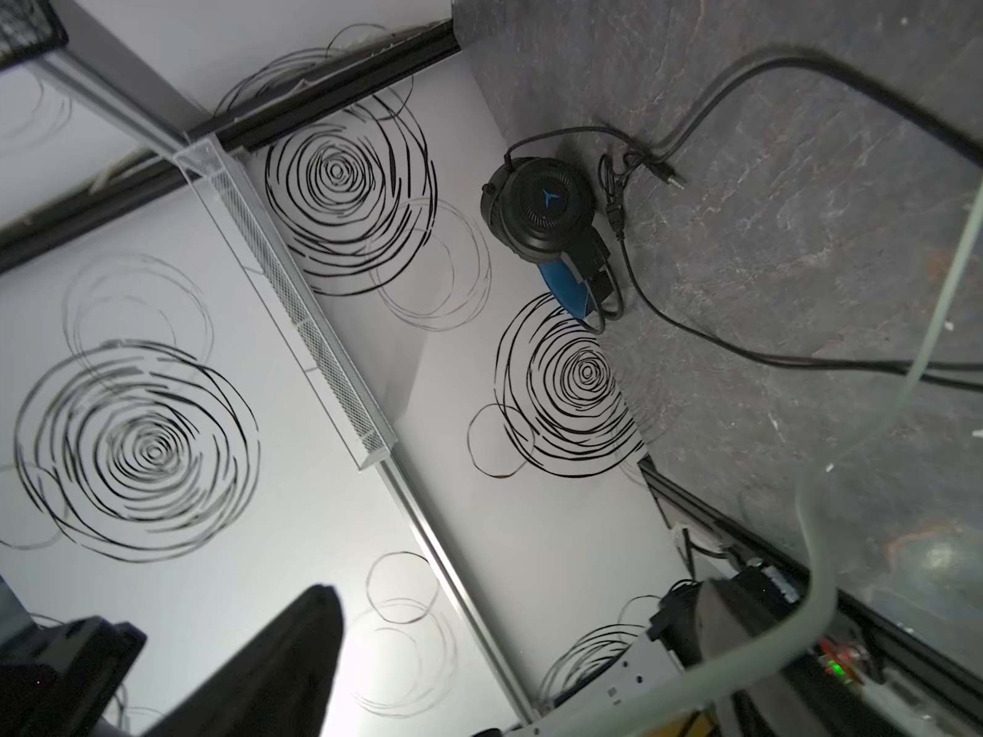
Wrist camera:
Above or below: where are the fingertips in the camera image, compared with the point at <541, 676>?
above
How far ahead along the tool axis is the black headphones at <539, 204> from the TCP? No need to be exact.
0.38 meters
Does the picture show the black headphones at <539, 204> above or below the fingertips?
above
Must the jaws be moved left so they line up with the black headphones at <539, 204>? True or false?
false
